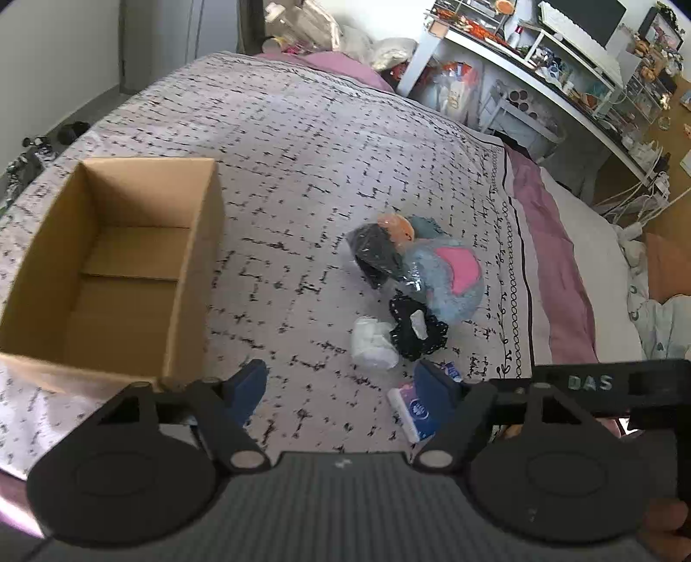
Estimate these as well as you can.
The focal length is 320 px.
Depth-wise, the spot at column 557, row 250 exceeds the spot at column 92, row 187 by 22.9 cm.
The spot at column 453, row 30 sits 53.2 cm from the camera.
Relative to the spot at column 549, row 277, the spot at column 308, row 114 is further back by 7.3 cm.
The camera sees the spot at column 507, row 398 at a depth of 8.4 cm.
